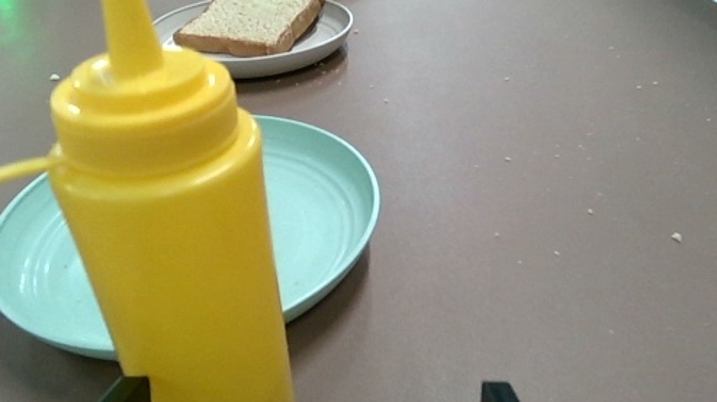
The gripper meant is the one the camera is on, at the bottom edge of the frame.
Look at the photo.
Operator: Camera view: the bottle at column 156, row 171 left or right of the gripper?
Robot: left
